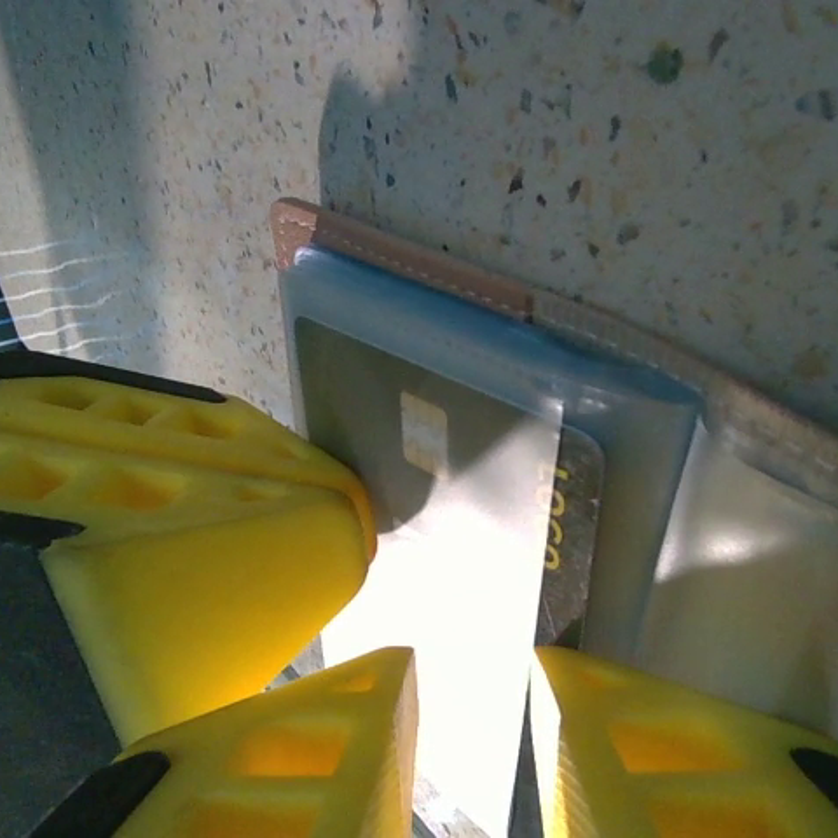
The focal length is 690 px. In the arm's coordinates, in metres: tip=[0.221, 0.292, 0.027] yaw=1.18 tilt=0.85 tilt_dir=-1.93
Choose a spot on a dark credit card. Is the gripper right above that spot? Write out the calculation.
Dark credit card: at (575, 542)
Going straight down, the gripper lands at: (519, 648)
Error right in the image ≈ 0.008 m
Error up in the image ≈ 0.023 m
Image right, in the arm's axes = (cos(yaw), sin(yaw)) = (cos(1.18), sin(1.18)) = (0.381, 0.925)
Image up, in the arm's axes = (-sin(yaw), cos(yaw)) = (-0.925, 0.381)
Move = error right * image right + error up * image up = 0.008 * (0.381, 0.925) + 0.023 * (-0.925, 0.381) = (-0.018, 0.016) m
New position = tip + move = (0.221, 0.292) + (-0.018, 0.016) = (0.203, 0.308) m
Length of the move = sqrt((-0.018)^2 + 0.016^2) = 0.024 m
Lined up (within 0.02 m)? 0.024 >= 0.02, so no
